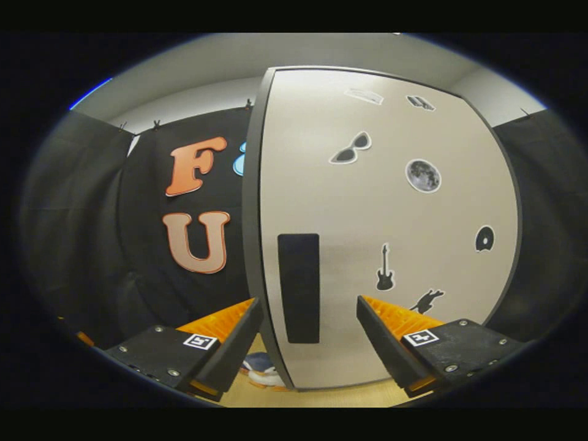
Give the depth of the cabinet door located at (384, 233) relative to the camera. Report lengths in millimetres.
I'd estimate 164 mm.
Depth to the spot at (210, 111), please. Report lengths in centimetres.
It's about 70.2 cm away.
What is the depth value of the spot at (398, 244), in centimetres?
It's 16.2 cm away.
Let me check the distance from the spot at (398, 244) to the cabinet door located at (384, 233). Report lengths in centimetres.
About 2.0 cm.
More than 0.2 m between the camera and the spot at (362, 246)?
no
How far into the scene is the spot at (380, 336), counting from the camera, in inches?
The spot at (380, 336) sits about 3.1 in away.
